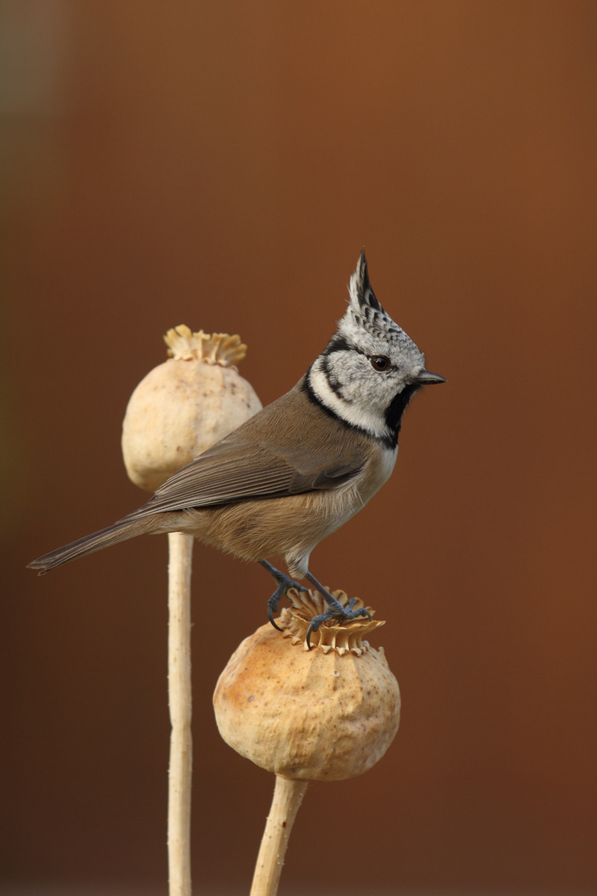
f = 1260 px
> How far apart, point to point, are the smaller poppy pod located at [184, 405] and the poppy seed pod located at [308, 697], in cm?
~8.1 cm
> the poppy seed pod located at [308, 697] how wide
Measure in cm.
~3.9 cm
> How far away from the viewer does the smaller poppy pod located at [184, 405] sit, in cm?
~30.7 cm
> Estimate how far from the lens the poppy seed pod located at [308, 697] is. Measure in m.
~0.264 m
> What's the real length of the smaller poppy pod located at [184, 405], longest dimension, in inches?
~1.7 in
